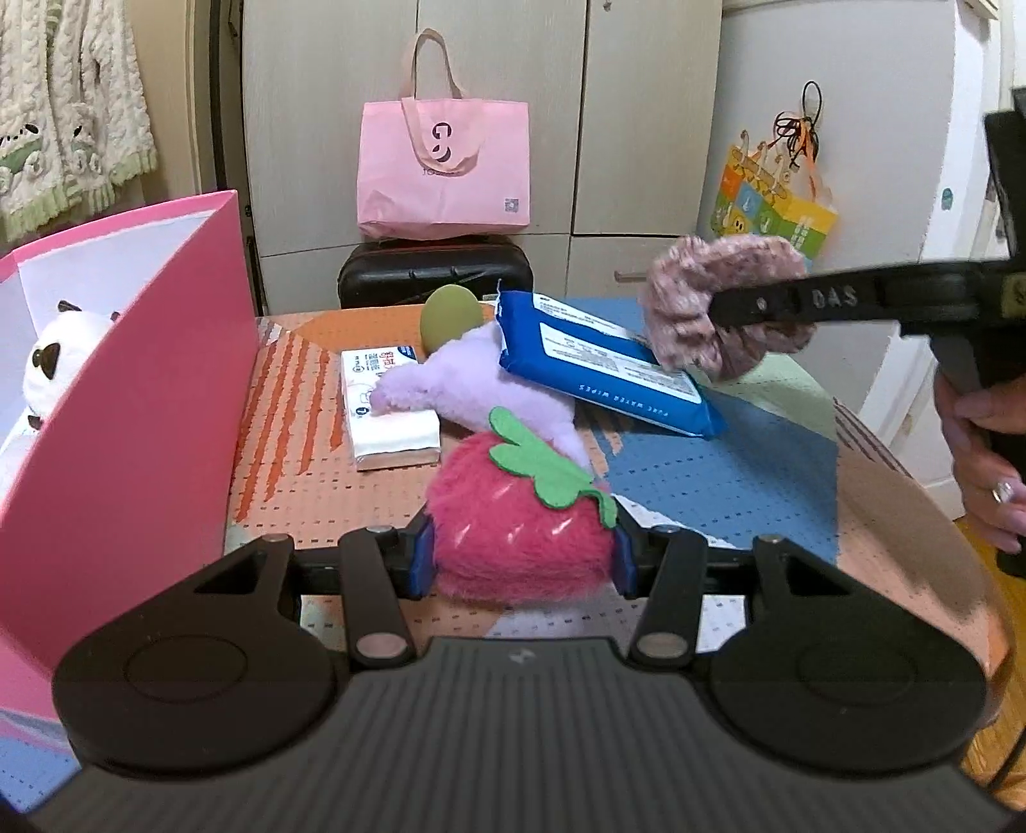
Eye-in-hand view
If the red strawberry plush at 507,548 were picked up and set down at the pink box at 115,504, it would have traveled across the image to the left.
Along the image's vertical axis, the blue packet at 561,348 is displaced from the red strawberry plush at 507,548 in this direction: up.
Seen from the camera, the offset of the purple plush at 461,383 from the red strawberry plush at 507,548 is 23 millimetres left, 46 millimetres up and 91 millimetres forward.
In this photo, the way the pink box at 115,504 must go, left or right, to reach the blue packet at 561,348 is right.
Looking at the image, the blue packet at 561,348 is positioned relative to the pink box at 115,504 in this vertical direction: up.
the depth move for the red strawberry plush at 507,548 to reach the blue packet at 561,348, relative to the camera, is farther
